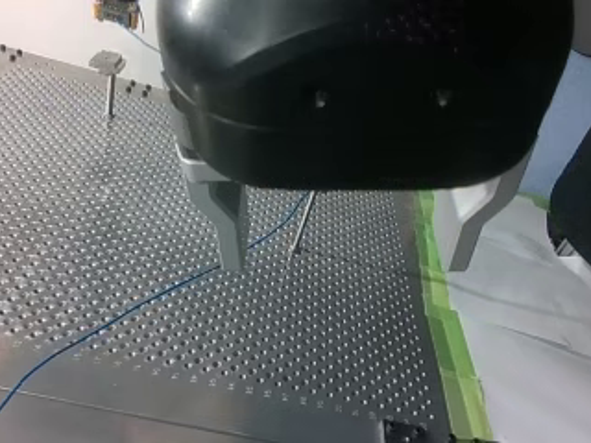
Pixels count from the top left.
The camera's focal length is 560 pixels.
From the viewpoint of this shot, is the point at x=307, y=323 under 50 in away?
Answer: yes
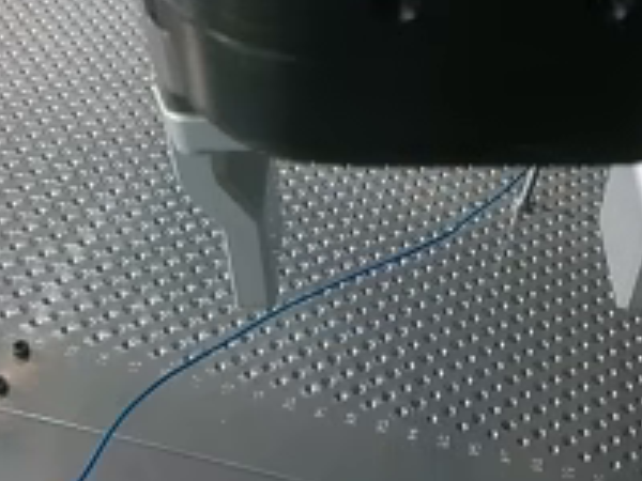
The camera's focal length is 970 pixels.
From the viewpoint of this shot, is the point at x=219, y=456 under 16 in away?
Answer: no
